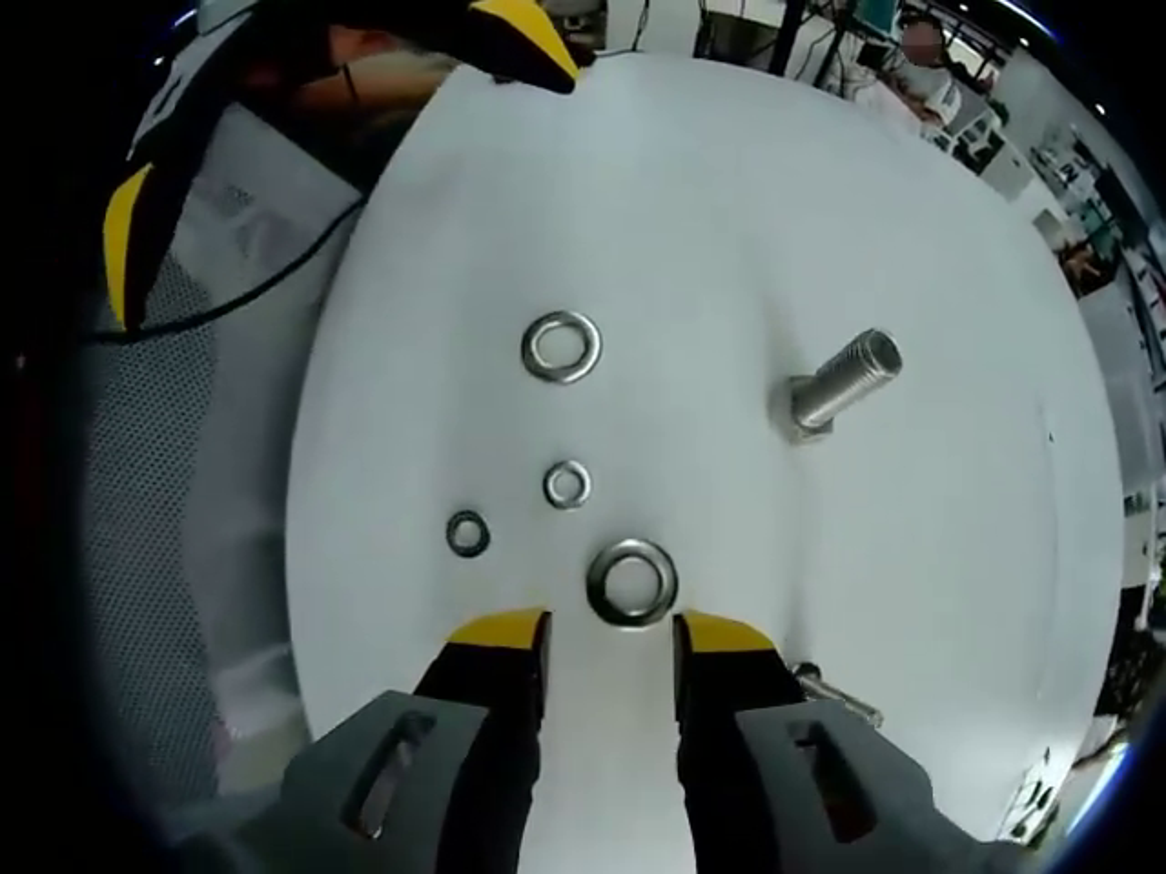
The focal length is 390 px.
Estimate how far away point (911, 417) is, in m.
0.162
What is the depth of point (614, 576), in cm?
14.3
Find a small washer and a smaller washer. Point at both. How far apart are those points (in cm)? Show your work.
Small washer: at (540, 368), depth ≈ 16.2 cm
Smaller washer: at (565, 472), depth ≈ 15.2 cm
Difference across the image ≈ 4.5 cm
Depth difference = 16.2 - 15.2 = 1.0 cm
Straight-line distance = √(difference across the image² + depth difference²) = √(4.5² + 1.0²) = 4.6 cm
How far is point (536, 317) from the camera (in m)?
0.169
